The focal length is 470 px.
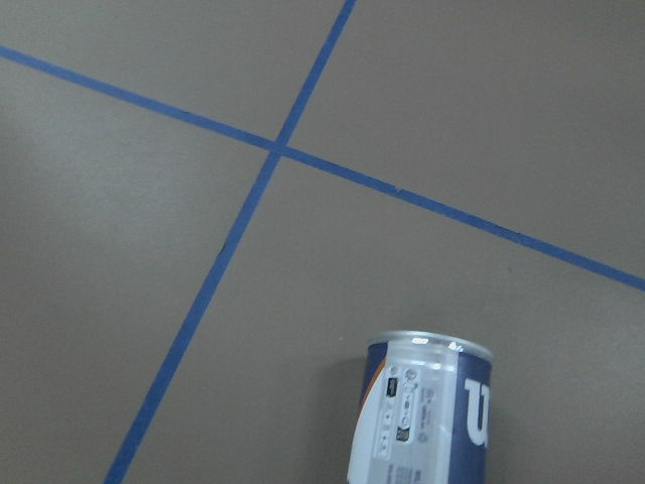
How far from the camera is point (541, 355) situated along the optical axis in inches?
13.12

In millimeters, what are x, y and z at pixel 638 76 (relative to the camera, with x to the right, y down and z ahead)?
(305, -162, 449)

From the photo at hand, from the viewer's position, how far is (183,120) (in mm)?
375

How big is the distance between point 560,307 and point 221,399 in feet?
0.831

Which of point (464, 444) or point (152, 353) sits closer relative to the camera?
point (464, 444)

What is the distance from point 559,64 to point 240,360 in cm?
39.7

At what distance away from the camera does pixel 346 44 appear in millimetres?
424

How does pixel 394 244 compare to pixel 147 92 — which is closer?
pixel 394 244

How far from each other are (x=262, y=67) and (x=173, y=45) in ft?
0.257

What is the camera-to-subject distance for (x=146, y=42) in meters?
0.401

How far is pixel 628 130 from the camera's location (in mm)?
421

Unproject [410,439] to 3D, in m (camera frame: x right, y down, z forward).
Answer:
(0.047, 0.104, 0.250)

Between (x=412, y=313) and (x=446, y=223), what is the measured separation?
7.9 centimetres

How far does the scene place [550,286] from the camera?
35.4cm

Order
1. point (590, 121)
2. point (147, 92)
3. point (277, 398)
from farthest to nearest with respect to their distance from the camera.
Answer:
point (590, 121) → point (147, 92) → point (277, 398)

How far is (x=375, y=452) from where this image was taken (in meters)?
0.255

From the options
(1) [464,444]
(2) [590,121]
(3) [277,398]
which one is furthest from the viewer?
(2) [590,121]

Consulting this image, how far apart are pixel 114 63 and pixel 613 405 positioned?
1.524 feet

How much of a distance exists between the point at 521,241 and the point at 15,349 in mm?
365

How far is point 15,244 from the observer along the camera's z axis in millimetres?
323

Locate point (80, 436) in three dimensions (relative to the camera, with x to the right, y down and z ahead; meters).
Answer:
(-0.147, 0.117, 0.283)

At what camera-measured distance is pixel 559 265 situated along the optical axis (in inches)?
14.25

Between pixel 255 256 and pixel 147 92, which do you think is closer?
pixel 255 256
